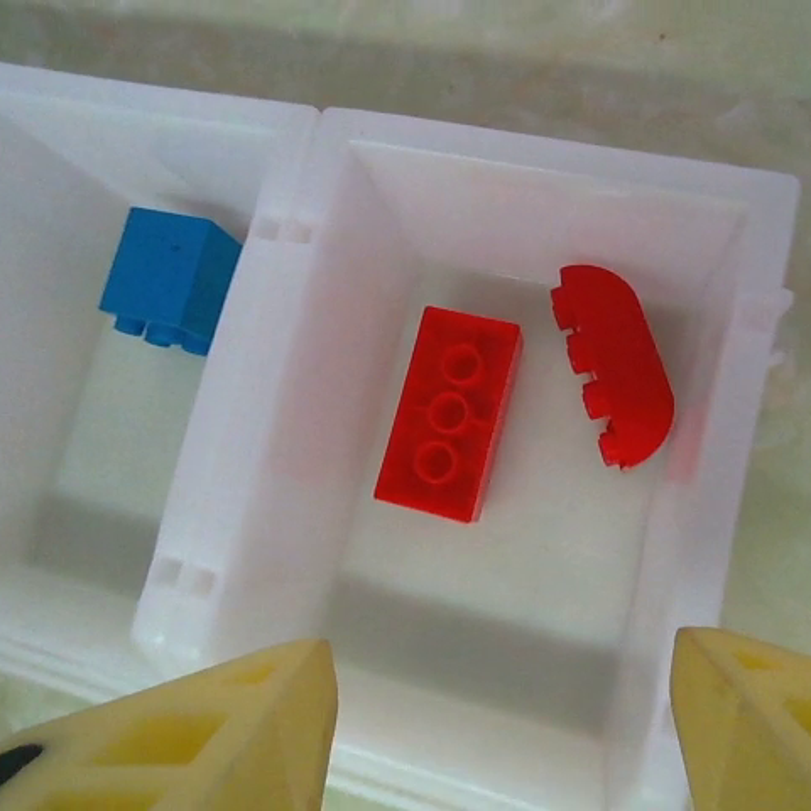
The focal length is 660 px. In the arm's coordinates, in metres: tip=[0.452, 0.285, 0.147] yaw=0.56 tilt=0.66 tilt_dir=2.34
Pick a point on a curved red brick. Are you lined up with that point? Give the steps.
Curved red brick: pixel (615, 364)
Where the gripper would land if it went straight down: (562, 594)
Offset right in the picture ≈ 0.021 m
Offset up in the picture ≈ 0.067 m
Picture right, in the arm's axes = (cos(yaw), sin(yaw)) = (cos(0.56), sin(0.56)) = (0.847, 0.531)
Picture up, in the arm's axes = (-sin(yaw), cos(yaw)) = (-0.531, 0.847)
Move = offset right × picture right + offset up × picture up = 0.021 × (0.847, 0.531) + 0.067 × (-0.531, 0.847) = (-0.018, 0.068) m
Target = tip + move = (0.452, 0.285) + (-0.018, 0.068) = (0.434, 0.353) m
Length of the move = √((-0.018)² + 0.068²) = 0.070 m
Lined up (within 0.02 m)? 0.070 ≥ 0.02, so no
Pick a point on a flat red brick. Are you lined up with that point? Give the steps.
Flat red brick: pixel (448, 414)
Where the gripper would land if it went straight down: (562, 594)
Offset right in the picture ≈ -0.033 m
Offset up in the picture ≈ 0.057 m
Picture right, in the arm's axes = (cos(yaw), sin(yaw)) = (cos(0.56), sin(0.56)) = (0.847, 0.531)
Picture up, in the arm's axes = (-sin(yaw), cos(yaw)) = (-0.531, 0.847)
Move = offset right × picture right + offset up × picture up = -0.033 × (0.847, 0.531) + 0.057 × (-0.531, 0.847) = (-0.058, 0.031) m
Target = tip + move = (0.452, 0.285) + (-0.058, 0.031) = (0.394, 0.316) m
Length of the move = √((-0.058)² + 0.031²) = 0.066 m
Lined up (within 0.02 m)? 0.066 ≥ 0.02, so no
